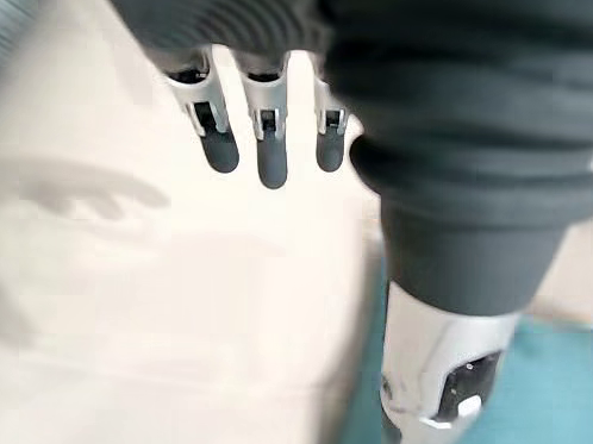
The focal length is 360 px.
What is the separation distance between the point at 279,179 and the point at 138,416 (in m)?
0.17

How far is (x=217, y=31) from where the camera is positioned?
81mm

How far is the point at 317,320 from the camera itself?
0.32 metres

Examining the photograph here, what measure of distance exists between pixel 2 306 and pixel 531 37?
247 mm

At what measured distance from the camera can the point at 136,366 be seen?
220mm

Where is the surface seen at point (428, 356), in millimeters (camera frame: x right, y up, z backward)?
(30, -31, -77)

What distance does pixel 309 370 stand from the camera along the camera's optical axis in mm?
315

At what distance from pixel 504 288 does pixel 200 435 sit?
24.9 centimetres

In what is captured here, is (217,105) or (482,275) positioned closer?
(482,275)

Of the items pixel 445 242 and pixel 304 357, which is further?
pixel 304 357

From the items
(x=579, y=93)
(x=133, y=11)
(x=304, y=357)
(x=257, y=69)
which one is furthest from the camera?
(x=304, y=357)

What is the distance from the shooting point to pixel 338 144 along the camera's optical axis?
158 millimetres

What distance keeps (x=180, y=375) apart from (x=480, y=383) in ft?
0.68

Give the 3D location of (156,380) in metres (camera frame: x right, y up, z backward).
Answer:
(-0.086, -0.098, -0.228)

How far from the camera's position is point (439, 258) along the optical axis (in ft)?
0.21

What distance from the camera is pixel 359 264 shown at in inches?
14.10

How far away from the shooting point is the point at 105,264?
216mm

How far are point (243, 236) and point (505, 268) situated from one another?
0.22 metres

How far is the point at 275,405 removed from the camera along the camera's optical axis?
290 mm

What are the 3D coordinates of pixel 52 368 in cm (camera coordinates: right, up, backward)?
(-12.7, -7.8, -19.9)

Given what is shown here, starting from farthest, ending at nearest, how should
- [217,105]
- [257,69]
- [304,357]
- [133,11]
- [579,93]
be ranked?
[304,357], [217,105], [257,69], [133,11], [579,93]

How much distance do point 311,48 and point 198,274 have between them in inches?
7.70
